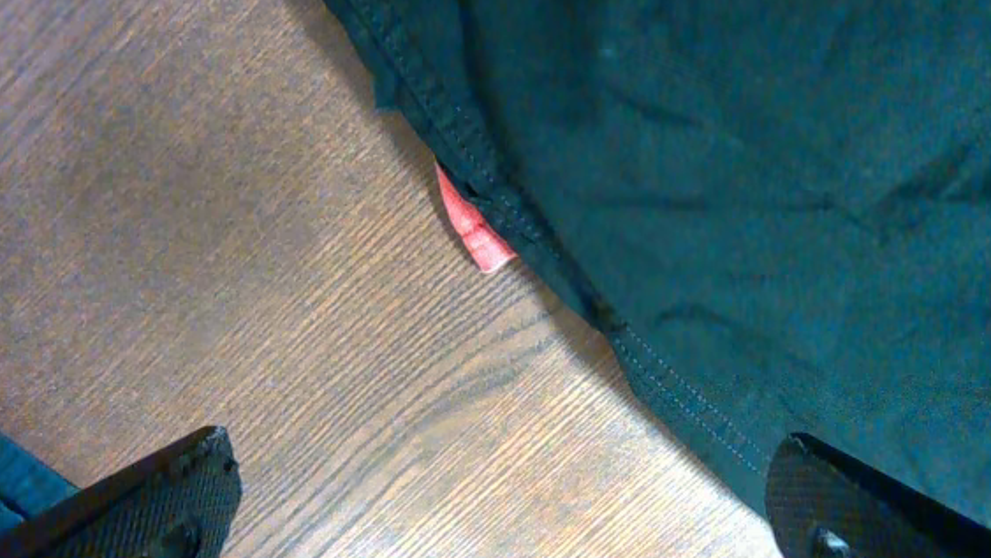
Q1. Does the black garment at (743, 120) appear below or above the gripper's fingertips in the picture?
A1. above

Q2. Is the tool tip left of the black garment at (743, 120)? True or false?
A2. true

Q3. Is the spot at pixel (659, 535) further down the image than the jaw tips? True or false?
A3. true

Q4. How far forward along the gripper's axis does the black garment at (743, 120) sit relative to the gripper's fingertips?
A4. about 5 in

